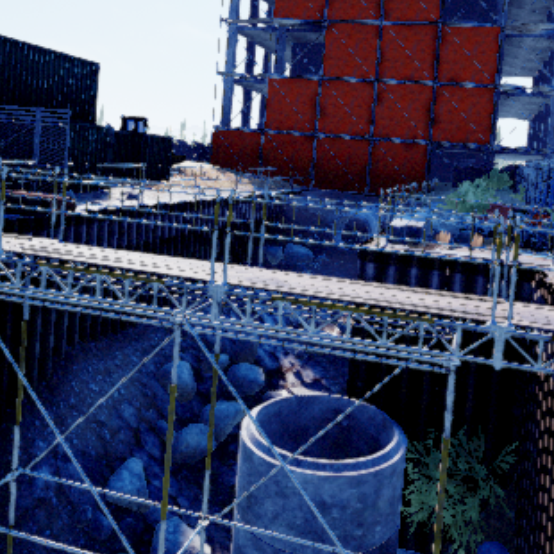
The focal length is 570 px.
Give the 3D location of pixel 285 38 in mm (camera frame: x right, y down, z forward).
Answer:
(667, -18227, 41022)

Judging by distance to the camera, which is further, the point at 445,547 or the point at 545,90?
the point at 545,90

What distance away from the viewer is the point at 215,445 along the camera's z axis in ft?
58.0

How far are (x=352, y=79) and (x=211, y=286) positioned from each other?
108ft

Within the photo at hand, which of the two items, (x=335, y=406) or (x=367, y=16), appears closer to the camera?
(x=335, y=406)

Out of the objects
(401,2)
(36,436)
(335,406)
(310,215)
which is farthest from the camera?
(401,2)

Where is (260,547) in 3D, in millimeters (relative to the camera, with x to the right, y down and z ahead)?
(-225, 4852, 11747)

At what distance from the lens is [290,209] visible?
32.2 meters

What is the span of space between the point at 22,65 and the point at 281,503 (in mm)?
16730

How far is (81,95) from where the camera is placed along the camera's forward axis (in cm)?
2259

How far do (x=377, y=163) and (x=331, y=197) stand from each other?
4670 mm

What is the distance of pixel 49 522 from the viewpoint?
14.3 m

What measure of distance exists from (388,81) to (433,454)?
2932 cm

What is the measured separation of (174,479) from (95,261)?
8972 mm

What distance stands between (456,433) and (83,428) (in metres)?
9.35

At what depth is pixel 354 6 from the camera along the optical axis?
36720 mm

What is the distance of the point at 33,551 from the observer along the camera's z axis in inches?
546

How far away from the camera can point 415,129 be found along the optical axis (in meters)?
37.0

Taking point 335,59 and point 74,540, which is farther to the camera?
point 335,59

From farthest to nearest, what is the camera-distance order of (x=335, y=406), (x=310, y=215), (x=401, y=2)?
(x=401, y=2) > (x=310, y=215) > (x=335, y=406)

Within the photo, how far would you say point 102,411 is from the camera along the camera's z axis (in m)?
16.6

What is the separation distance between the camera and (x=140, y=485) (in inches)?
589

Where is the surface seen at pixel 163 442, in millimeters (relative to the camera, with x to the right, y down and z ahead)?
(-3030, 4357, 17280)
